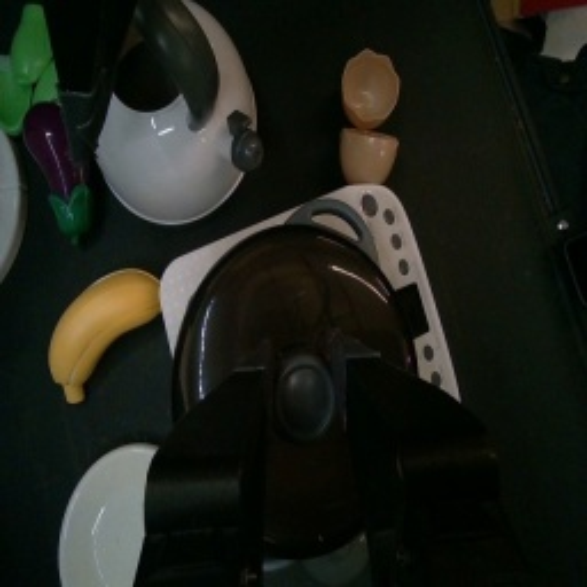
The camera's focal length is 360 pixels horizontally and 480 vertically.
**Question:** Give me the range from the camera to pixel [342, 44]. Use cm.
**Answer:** about 31.1 cm

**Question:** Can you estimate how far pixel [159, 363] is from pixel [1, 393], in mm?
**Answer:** about 124 mm

